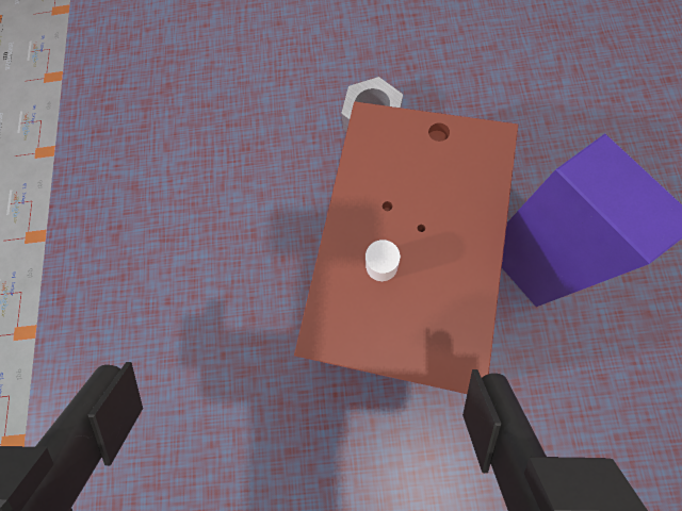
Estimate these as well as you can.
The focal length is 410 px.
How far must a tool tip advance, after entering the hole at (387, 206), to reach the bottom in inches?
0.3 inches
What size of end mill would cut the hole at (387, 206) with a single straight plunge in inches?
0.2 inches
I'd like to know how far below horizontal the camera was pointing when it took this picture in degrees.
74 deg
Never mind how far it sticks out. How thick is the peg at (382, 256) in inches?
0.6 inches
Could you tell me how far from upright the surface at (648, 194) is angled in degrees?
90 deg
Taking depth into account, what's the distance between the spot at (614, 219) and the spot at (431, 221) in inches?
3.0 inches
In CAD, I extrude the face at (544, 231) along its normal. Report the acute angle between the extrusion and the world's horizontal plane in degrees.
0 deg
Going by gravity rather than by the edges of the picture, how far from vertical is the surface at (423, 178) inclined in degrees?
90 deg
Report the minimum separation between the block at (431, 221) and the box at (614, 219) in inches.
0.2 inches
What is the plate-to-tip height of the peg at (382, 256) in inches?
0.7 inches
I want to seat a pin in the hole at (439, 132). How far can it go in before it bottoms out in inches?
0.3 inches
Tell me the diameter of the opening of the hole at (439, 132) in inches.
0.4 inches
